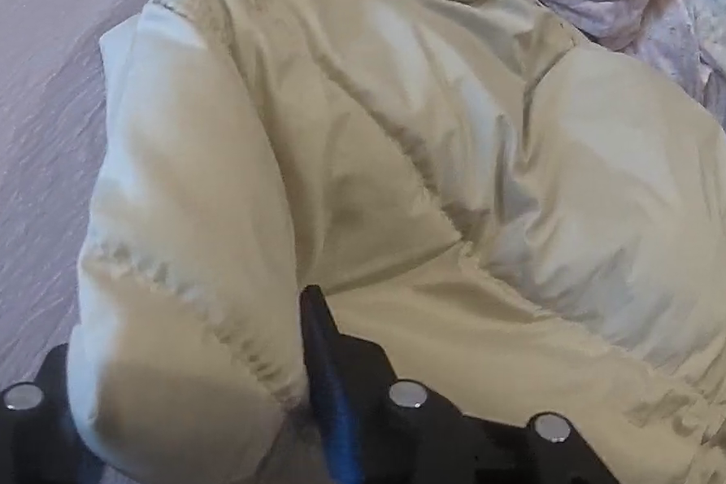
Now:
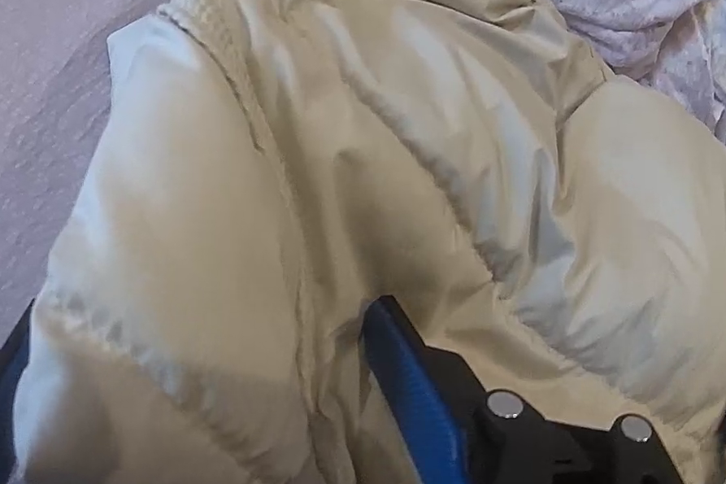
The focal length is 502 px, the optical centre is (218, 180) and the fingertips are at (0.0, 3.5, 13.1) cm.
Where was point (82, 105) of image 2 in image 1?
[79, 103]
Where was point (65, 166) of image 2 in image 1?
[66, 160]
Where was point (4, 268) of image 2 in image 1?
[14, 257]
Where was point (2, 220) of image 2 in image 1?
[11, 212]
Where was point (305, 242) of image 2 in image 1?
[289, 205]
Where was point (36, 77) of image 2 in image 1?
[34, 80]
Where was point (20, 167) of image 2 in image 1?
[25, 164]
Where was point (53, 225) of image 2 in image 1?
[58, 214]
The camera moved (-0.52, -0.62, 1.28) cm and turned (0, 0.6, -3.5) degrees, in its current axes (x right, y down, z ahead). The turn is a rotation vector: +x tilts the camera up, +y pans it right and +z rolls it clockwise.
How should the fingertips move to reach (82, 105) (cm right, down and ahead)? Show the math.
In image 1: (79, 103)
Lens distortion: small
Without the rotation = (79, 103) rotated by (0, -0.6, 3.5) degrees = (78, 94)
Shift in y = 94 − 105 = -11 px
Pixels from centre = 94 − 180 = -86 px
Depth = (focal length × move down − pixels from centre × move ahead) / shift = (502 × (-0.62) − (-86) × 1.28) / (-11) = (-311.24 − (-110.08)) / (-11) = -201.16 / (-11) = 18.3 cm
Right of the camera ≈ -5.1 cm
Down from the camera ≈ -2.8 cm
Offset = (right, down, depth) − fingertips = (-5.1, -2.8, 18.3) − (0.0, 3.5, 13.1) = (-5.1, -6.3, 5.2) cm
Between the fingers? no
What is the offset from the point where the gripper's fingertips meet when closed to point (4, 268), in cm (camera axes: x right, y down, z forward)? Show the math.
In image 1: (14, 257)
Lens distortion: too large to triangulate
Depth by eye ≈ 15.2 cm
Right of the camera ≈ -7.0 cm
Down from the camera ≈ 2.9 cm
Offset = (right, down, depth) − fingertips = (-7.0, 2.9, 15.2) − (0.0, 3.5, 13.1) = (-7.0, -0.6, 2.1) cm
Between the fingers? no
